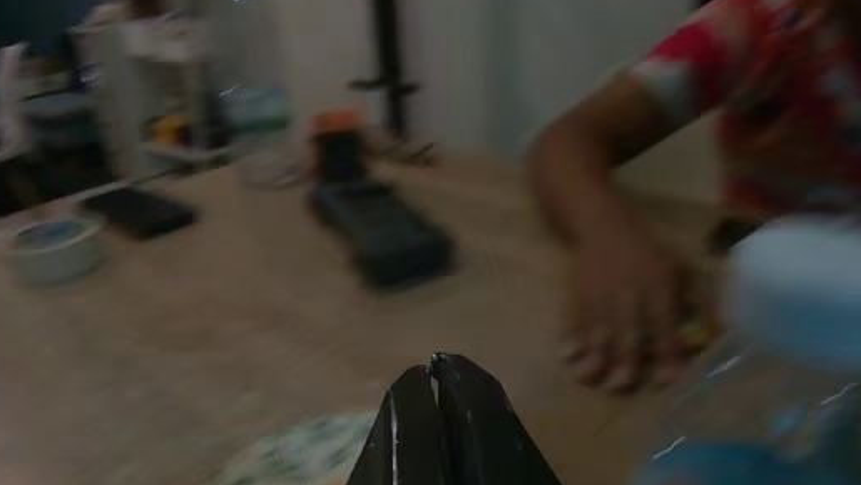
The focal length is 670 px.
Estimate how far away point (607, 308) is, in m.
0.36
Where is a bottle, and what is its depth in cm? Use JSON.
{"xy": [254, 106], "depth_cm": 64.3}
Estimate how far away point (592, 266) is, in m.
0.40
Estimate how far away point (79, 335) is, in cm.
43.7
